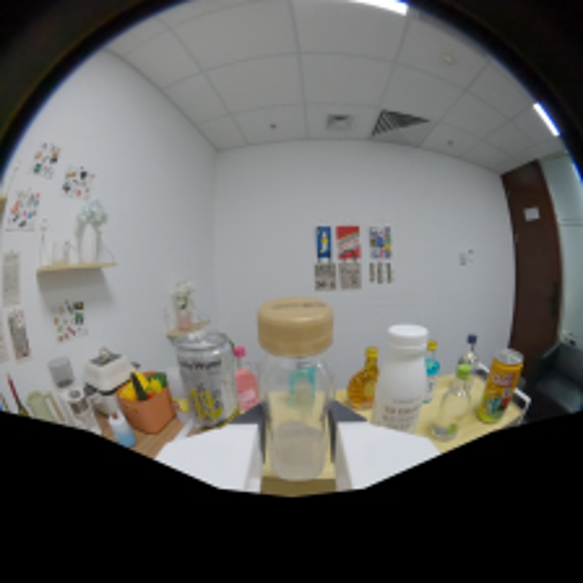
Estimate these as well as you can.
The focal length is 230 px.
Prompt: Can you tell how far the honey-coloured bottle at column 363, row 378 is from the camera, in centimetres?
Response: Somewhere near 29.2cm.

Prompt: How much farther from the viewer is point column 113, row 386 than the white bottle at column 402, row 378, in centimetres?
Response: Point column 113, row 386 is farther by 39.1cm.

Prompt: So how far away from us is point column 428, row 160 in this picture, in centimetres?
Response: I'd say 174.5cm.

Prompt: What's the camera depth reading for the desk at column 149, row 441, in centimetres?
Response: Around 52.2cm.

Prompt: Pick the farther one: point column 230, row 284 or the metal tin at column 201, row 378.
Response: Point column 230, row 284 is deeper.

